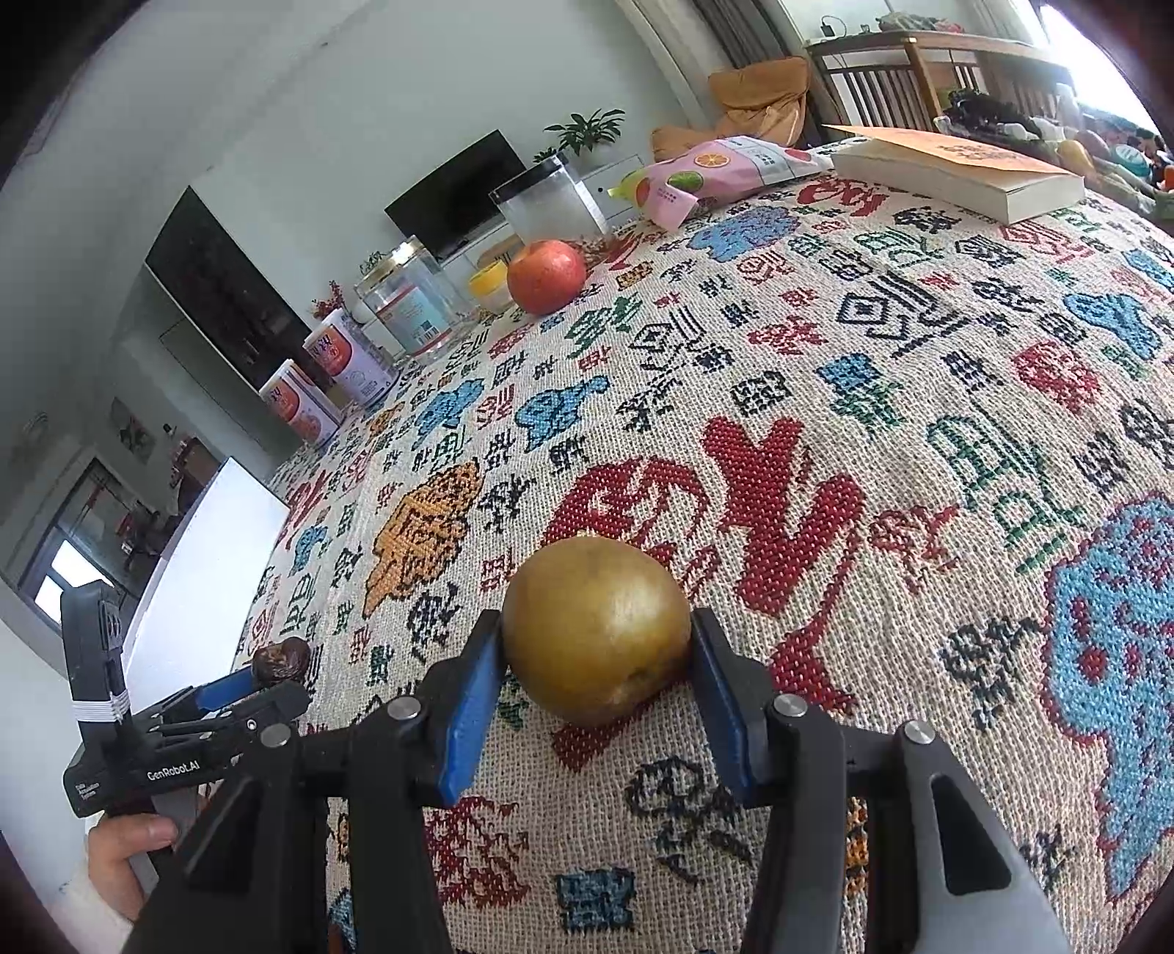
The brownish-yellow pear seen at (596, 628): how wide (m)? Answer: 0.046
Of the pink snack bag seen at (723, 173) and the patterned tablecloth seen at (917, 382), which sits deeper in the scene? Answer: pink snack bag
